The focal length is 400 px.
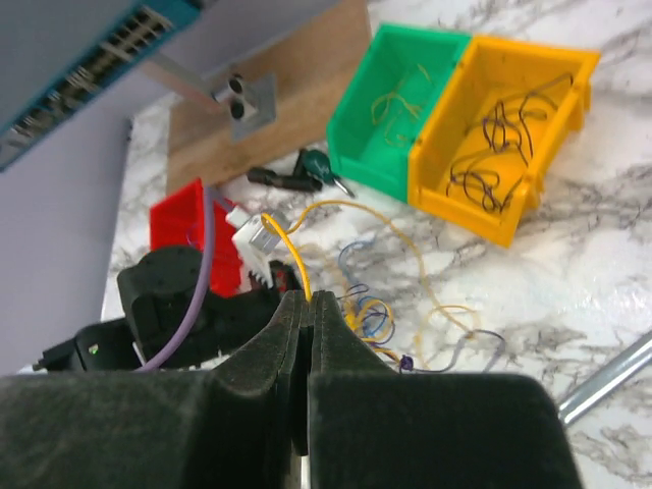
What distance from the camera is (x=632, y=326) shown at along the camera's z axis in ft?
1.134

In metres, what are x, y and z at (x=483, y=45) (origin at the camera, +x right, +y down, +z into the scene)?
(0.154, -0.200, 0.394)

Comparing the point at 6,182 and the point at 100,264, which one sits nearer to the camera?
the point at 6,182

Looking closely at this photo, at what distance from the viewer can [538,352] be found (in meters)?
0.379

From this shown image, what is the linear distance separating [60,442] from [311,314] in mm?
85

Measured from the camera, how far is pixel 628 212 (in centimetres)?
36.6

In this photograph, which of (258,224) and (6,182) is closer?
(258,224)

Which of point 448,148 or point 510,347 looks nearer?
point 510,347

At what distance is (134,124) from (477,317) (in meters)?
0.839

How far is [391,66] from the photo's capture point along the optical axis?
1.643 ft

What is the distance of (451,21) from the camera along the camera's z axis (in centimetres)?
51.5

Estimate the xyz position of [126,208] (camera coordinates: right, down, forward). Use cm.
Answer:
(-42.2, -8.0, 83.1)

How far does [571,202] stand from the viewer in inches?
15.49

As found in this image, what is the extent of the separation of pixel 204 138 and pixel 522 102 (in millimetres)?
522

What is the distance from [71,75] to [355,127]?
1.003 feet

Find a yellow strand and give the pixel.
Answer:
[289,250]

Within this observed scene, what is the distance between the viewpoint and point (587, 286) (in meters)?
0.370

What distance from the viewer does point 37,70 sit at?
0.411m
